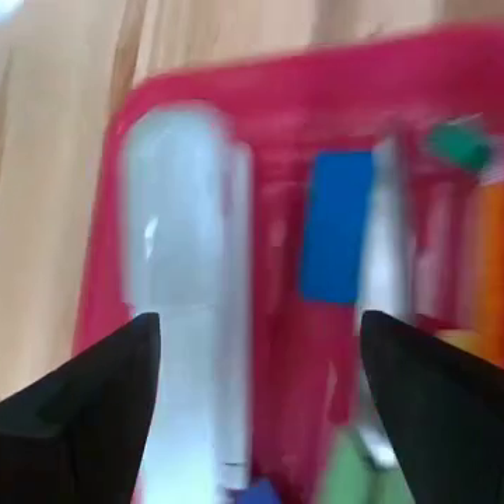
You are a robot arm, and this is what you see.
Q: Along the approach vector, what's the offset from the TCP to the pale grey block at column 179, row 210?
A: 0.041 m
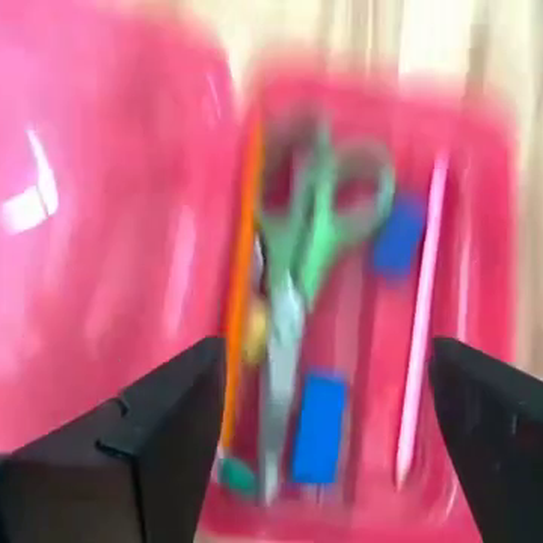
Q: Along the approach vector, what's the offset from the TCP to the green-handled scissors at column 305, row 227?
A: 0.146 m
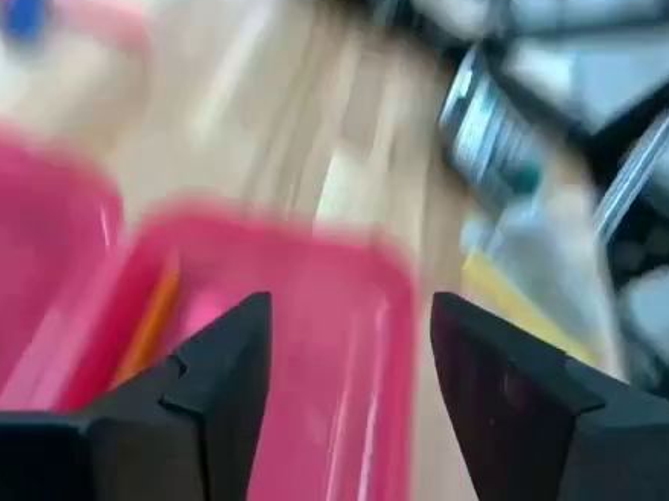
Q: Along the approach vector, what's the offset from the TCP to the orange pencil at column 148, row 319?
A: 0.123 m
